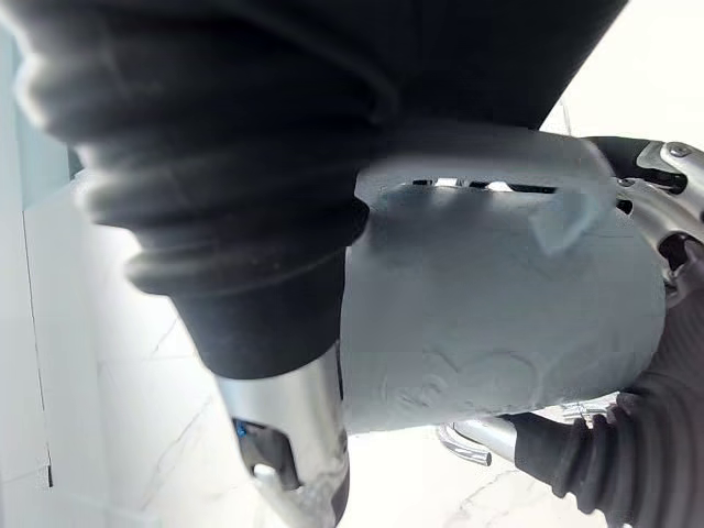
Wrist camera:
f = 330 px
<question>Where along the depth axis is the spot at pixel x=552, y=61, counting from the camera? (in millimeters) Roughly is fine.</question>
<answer>73</answer>
<question>What's the distance from my viewpoint to the spot at pixel x=484, y=308? (in millimeters) Roughly is fine.</question>
<answer>95</answer>
<question>Please tell me the depth of the spot at pixel x=394, y=153 as seen from the camera. (in millimeters) Roughly is fine.</question>
<answer>70</answer>
<question>Quick one: depth of the spot at pixel x=462, y=35? (in millimeters) Roughly is fine.</question>
<answer>74</answer>
<question>distance from camera to the spot at pixel x=666, y=284? (in millimeters) Roughly is fine.</question>
<answer>110</answer>
<question>From this vantage point, how far off is the spot at pixel x=163, y=274? (in millimeters) Roughly is fine.</question>
<answer>60</answer>
